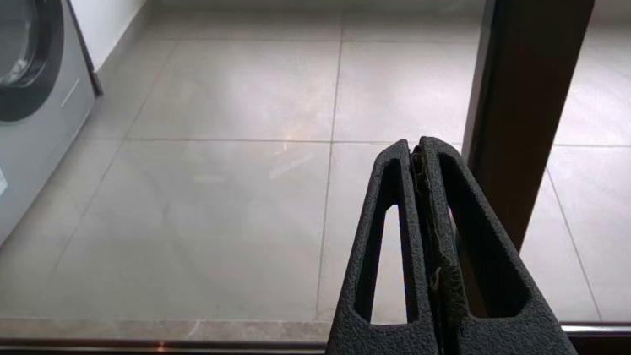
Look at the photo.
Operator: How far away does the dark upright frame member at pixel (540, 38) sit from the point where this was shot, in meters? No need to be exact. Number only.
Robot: 0.53
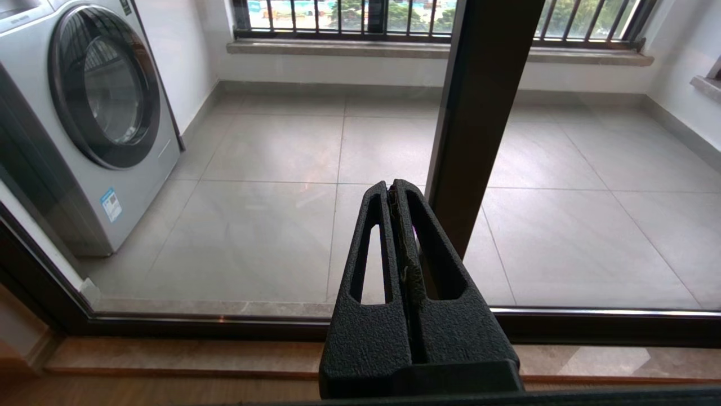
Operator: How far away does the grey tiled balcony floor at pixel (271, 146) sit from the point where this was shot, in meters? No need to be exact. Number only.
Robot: 1.75
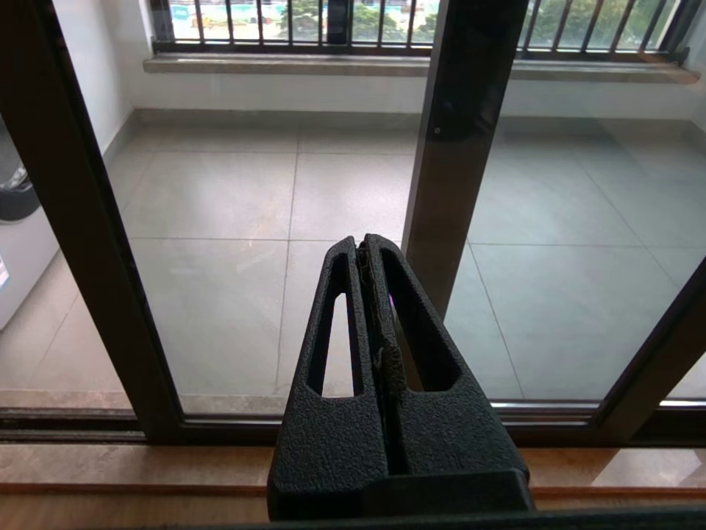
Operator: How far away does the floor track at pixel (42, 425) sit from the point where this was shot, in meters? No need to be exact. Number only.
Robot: 1.00
